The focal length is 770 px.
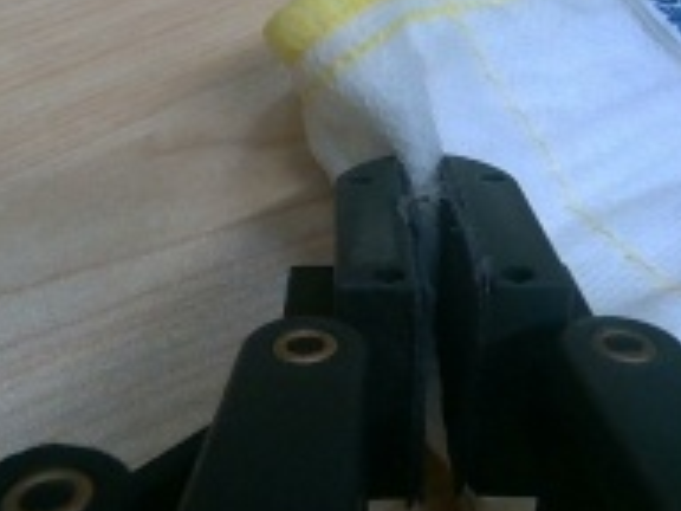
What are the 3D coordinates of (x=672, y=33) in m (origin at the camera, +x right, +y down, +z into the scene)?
(0.055, -0.037, 0.125)

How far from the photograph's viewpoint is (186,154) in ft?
0.383

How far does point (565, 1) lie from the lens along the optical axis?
4.88 inches

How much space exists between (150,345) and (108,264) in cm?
1.3

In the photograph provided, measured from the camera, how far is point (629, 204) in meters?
0.106

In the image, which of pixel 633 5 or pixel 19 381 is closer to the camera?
pixel 19 381

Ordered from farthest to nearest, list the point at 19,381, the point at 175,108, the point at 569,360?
1. the point at 175,108
2. the point at 19,381
3. the point at 569,360

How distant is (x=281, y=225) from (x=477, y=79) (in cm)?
3.6

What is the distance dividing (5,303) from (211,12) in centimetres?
5.9

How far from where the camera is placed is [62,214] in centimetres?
10.9

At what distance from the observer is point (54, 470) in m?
0.062

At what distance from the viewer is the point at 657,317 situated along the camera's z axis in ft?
0.319

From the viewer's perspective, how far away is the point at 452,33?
0.370 ft

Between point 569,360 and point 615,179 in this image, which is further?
point 615,179

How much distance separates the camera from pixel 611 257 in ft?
0.331

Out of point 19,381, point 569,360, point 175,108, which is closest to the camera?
point 569,360

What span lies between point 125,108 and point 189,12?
0.022 metres

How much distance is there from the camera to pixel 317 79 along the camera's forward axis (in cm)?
10.0

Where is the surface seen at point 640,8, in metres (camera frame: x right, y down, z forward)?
(0.050, -0.042, 0.126)

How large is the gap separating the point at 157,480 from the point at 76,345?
0.141ft

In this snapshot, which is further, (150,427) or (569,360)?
(150,427)

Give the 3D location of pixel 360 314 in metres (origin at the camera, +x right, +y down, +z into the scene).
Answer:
(0.002, 0.006, 0.077)

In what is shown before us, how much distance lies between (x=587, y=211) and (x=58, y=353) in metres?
0.073
